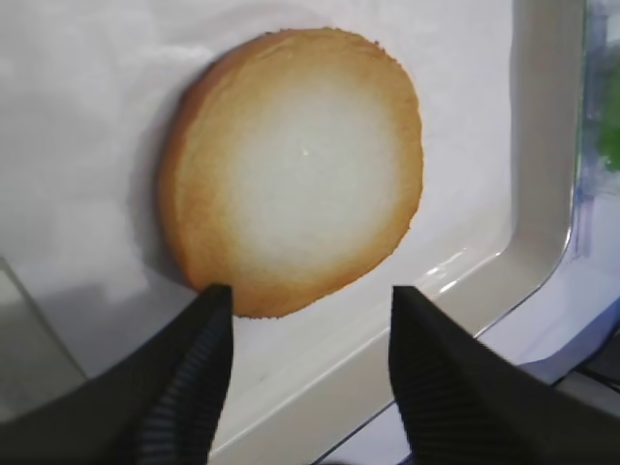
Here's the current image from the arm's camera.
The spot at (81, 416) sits 0.06 meters from the camera.
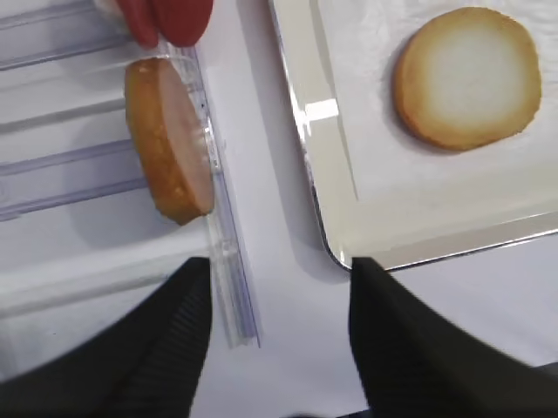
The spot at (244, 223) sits 0.31 meters from the camera.
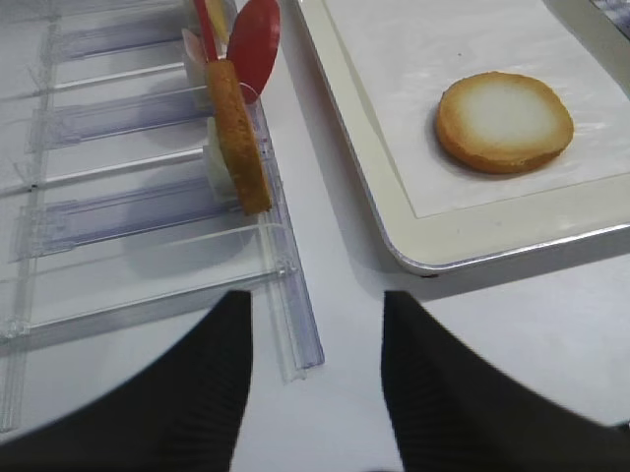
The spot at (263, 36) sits 0.36 meters from the camera.
